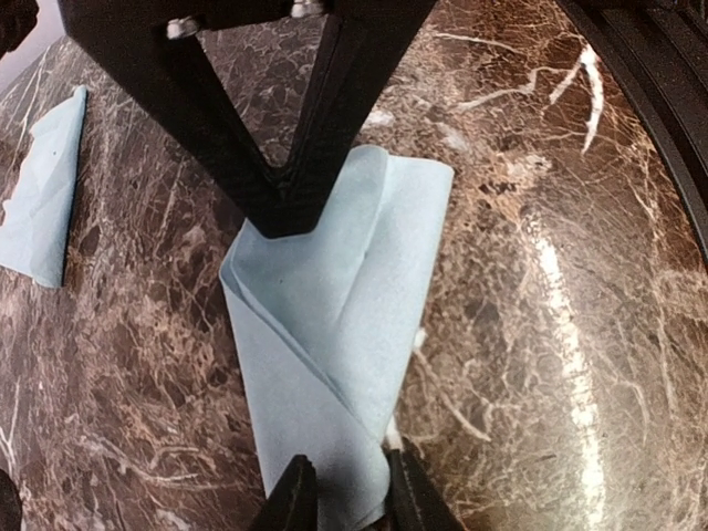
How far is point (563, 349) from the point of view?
93 millimetres

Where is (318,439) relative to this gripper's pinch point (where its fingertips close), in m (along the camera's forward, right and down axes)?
(0.006, -0.010, -0.006)

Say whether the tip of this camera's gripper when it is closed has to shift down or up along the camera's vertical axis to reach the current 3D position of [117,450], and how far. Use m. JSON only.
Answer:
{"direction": "down", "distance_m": 0.019}

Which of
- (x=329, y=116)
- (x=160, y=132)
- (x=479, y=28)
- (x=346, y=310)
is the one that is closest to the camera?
(x=329, y=116)

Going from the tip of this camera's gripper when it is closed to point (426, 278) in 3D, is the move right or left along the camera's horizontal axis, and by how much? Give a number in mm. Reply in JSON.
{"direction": "right", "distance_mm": 21}

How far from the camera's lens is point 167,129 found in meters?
0.068

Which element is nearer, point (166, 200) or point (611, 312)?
point (611, 312)

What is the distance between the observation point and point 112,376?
0.131 m

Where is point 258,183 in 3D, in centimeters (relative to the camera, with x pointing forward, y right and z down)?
(8.8, -2.1, -2.0)

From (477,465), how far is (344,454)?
37 millimetres

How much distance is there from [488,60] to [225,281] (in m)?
0.128

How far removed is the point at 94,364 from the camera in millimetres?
135

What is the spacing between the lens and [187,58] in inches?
2.46

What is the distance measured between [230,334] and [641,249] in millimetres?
136

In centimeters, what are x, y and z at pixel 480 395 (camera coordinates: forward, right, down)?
(9.6, 3.7, 3.5)

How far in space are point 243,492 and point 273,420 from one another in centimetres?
2.9

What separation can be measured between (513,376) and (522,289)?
2.5 cm

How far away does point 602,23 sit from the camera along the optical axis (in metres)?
0.116

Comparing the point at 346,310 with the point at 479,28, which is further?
the point at 479,28

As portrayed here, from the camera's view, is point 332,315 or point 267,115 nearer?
point 332,315

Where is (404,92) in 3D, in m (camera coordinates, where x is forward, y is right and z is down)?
(0.130, 0.022, -0.065)

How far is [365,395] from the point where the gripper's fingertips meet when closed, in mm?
21

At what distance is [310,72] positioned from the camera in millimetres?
146

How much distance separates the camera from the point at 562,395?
0.089 metres

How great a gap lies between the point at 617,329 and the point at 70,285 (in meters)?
0.222

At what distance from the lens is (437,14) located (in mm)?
139

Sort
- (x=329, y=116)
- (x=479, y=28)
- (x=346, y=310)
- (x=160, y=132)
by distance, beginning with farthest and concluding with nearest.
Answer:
1. (x=160, y=132)
2. (x=479, y=28)
3. (x=346, y=310)
4. (x=329, y=116)
